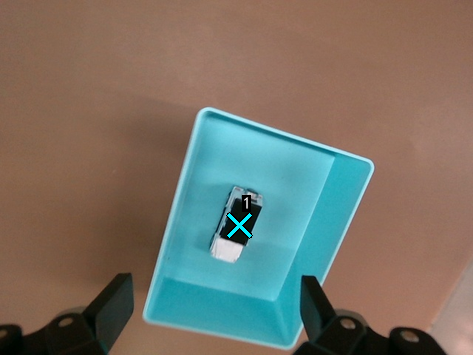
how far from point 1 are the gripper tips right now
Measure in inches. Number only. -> 10.8
